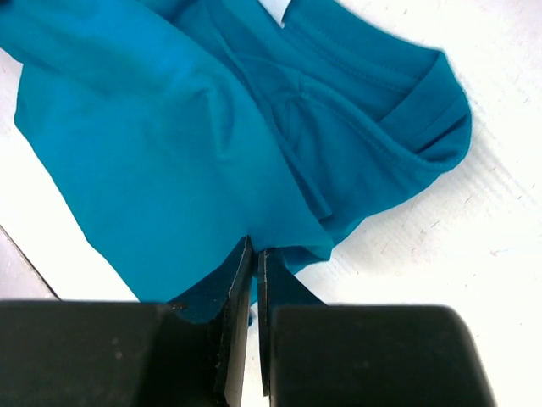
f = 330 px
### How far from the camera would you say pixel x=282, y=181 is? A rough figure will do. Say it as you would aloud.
One hundred forty-eight millimetres.

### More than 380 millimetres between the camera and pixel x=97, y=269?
Nope.

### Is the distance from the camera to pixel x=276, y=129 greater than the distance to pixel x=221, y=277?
Yep.

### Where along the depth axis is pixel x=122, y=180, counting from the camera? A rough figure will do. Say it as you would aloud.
One hundred ninety-four millimetres.

